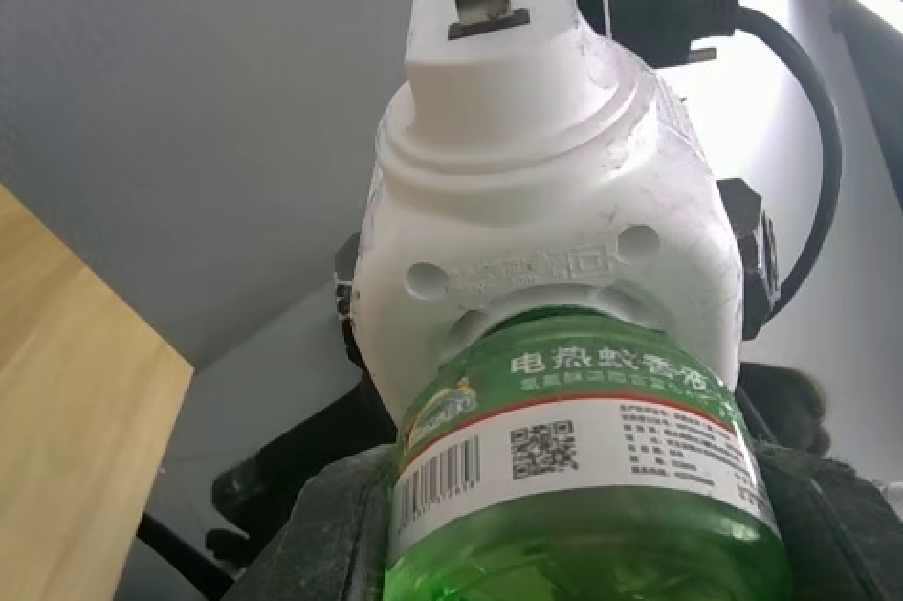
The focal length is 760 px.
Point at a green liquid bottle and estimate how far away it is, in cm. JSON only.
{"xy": [588, 554], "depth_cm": 6.5}
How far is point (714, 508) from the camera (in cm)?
6.6
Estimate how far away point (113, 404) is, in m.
0.443
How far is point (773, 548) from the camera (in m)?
0.069
